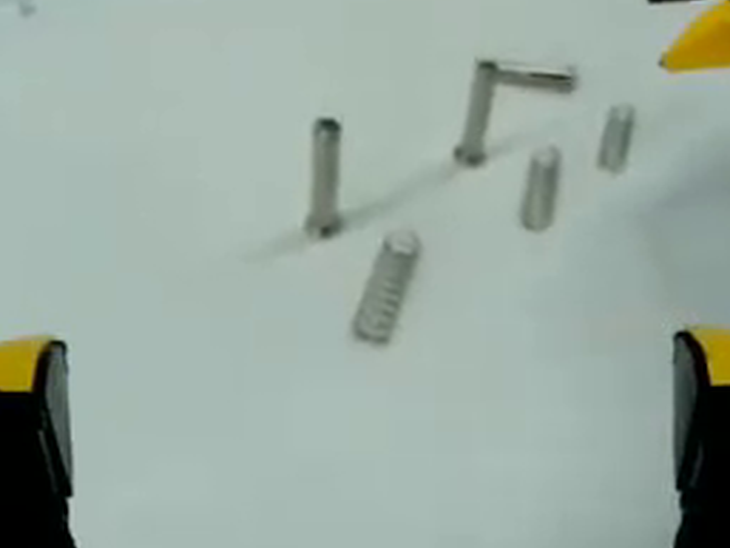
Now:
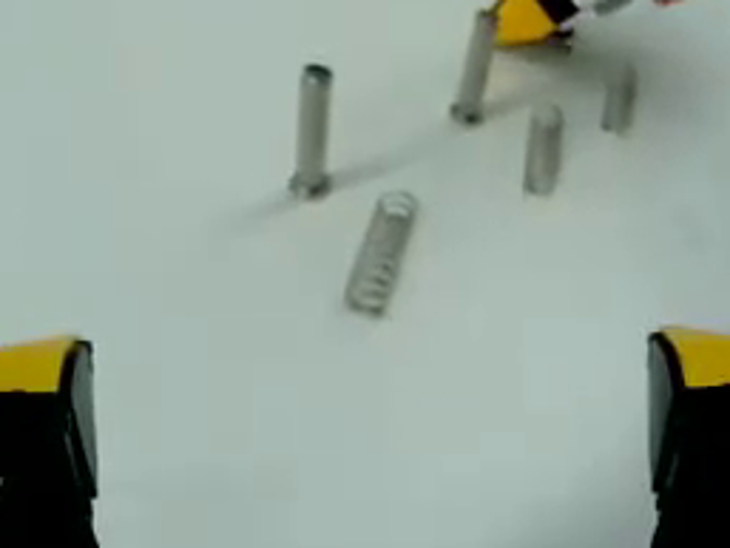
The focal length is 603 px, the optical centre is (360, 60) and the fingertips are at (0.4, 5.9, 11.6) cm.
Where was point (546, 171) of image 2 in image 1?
[544, 208]
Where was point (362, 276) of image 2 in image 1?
[369, 309]
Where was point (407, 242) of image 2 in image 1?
[411, 277]
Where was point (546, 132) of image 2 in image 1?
[545, 170]
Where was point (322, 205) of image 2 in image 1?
[332, 244]
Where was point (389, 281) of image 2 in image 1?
[395, 313]
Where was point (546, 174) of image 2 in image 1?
[544, 210]
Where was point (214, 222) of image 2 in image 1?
[232, 260]
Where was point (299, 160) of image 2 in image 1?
[312, 204]
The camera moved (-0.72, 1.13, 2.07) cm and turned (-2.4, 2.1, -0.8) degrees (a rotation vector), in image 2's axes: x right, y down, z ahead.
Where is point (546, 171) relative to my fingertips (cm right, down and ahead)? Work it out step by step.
In image 1: (544, 208)
Lens distortion: small
With the camera's turn undone = (544, 208) rotated by (2.4, -2.1, 0.8) degrees = (517, 182)
Shift in x = 517 − 546 = -29 px
Pixels from centre = 517 − 360 = 157 px
Depth = (focal length × move right − pixels from centre × move ahead) ÷ shift = (603 × (-0.72) − 157 × 2.07) ÷ (-29) = (-434.16 − 324.99) ÷ (-29) = -759.15 ÷ (-29) = 26.2 cm
Right of the camera ≈ 8.5 cm
Down from the camera ≈ 5.1 cm
Offset = (right, down, depth) − fingertips = (8.5, 5.1, 26.2) − (0.4, 5.9, 11.6) = (8.1, -0.8, 14.6) cm
Between the fingers? no
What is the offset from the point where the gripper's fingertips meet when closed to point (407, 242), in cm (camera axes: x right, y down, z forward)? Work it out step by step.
In image 1: (411, 277)
Lens distortion: small
With the camera's turn undone = (411, 277) rotated by (2.4, -2.1, 0.8) degrees = (385, 249)
Shift in x = 385 − 407 = -22 px
Pixels from centre = 385 − 360 = 25 px
Depth = (focal length × move right − pixels from centre × move ahead) ÷ shift = (603 × (-0.72) − 25 × 2.07) ÷ (-22) = (-434.16 − 51.75) ÷ (-22) = -485.91 ÷ (-22) = 22.1 cm
Right of the camera ≈ 1.8 cm
Down from the camera ≈ 6.9 cm
Offset = (right, down, depth) − fingertips = (1.8, 6.9, 22.1) − (0.4, 5.9, 11.6) = (1.4, 1.0, 10.5) cm
Between the fingers? no
